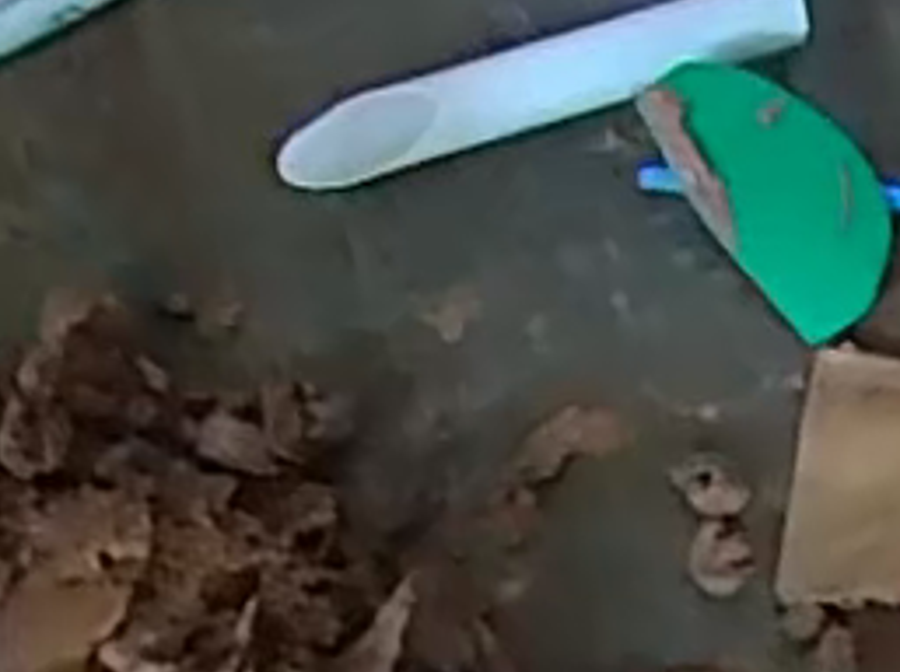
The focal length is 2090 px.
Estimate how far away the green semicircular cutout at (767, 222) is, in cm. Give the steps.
Opposite edges: (672, 71), (865, 318)
True span ≈ 8.5 cm
Span in the image = sqrt((865 - 672)^2 + (318 - 71)^2) = 313 px
Depth = focal length * true span / span in the image = 2090 * 8.5 / 313 = 56.8 cm
